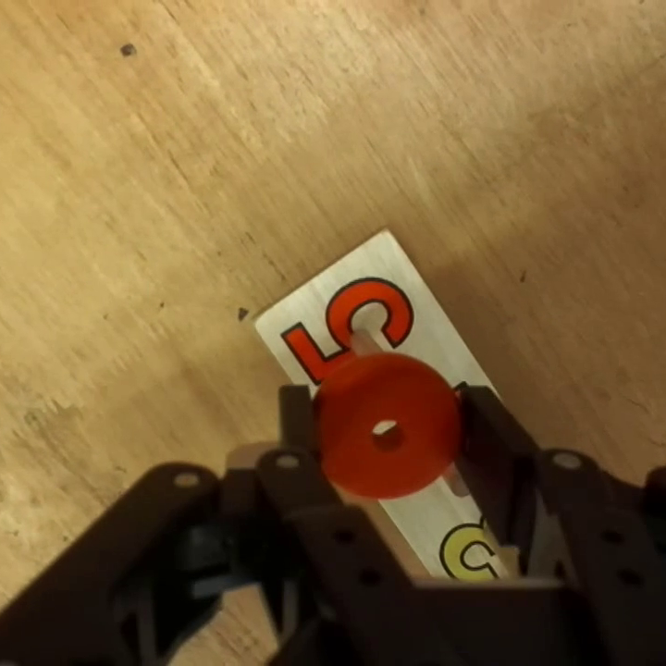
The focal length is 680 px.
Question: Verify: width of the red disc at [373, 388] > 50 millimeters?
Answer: No.

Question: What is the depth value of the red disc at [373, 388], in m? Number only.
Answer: 0.158

